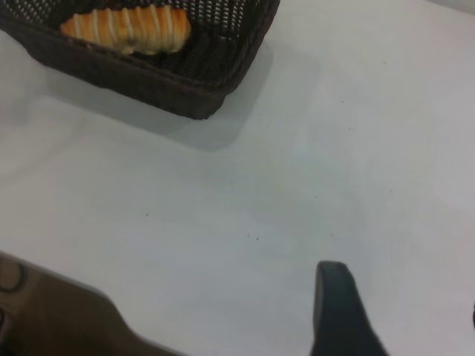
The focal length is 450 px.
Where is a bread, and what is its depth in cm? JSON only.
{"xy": [125, 28], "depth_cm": 52.4}
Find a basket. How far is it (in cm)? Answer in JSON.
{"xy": [186, 81], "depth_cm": 44.0}
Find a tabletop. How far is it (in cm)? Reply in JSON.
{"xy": [257, 239], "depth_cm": 46.7}
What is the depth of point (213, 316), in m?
0.425
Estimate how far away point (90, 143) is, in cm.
51.1
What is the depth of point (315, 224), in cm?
48.2
